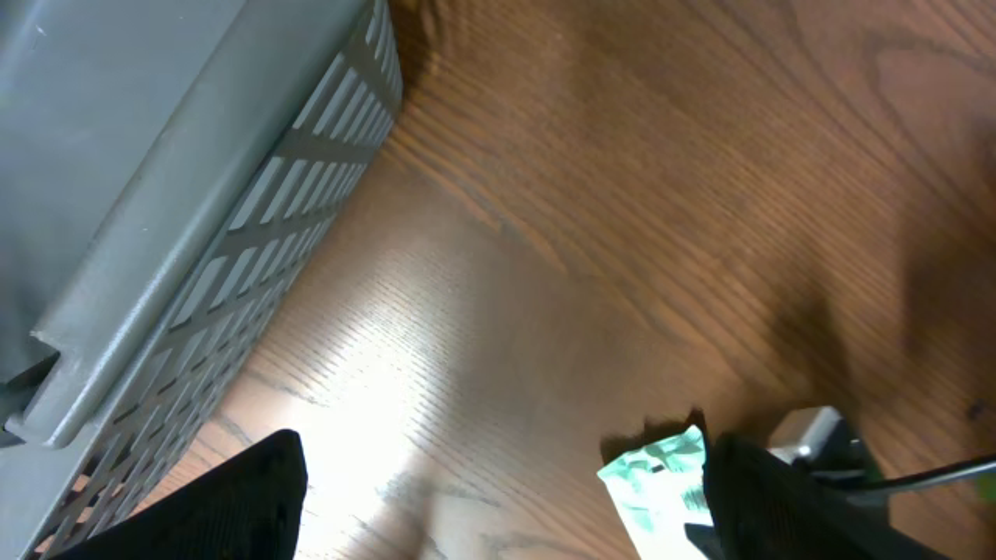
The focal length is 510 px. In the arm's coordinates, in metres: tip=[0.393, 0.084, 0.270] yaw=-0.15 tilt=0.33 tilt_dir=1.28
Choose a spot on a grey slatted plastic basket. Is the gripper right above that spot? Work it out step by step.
Grey slatted plastic basket: at (171, 203)
Going straight down, the gripper lands at: (481, 275)
Gap right in the picture ≈ -0.071 m
Gap up in the picture ≈ 0.047 m
Picture right, in the arm's axes = (cos(yaw), sin(yaw)) = (cos(-0.15), sin(-0.15)) = (0.989, -0.149)
Picture up, in the arm's axes = (-sin(yaw), cos(yaw)) = (0.149, 0.989)
Move = gap right · picture right + gap up · picture up = -0.071 · (0.989, -0.149) + 0.047 · (0.149, 0.989) = (-0.063, 0.057) m
Target = tip + move = (0.393, 0.084) + (-0.063, 0.057) = (0.330, 0.141) m
Distance to move = √((-0.063)² + 0.057²) = 0.085 m
Lined up (within 0.02 m)? 0.085 ≥ 0.02, so no
